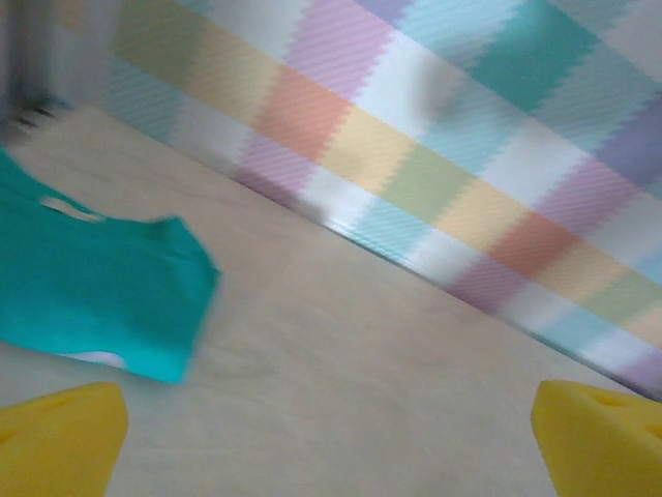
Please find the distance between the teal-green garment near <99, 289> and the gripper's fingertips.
I'd put it at 259 mm.
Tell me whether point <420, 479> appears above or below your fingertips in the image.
Point <420, 479> appears below the fingertips in the image.
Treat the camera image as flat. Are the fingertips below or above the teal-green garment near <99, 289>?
In the camera image, the fingertips are below the teal-green garment near <99, 289>.
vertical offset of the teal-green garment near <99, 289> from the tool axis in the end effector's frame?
Go 82 mm down.
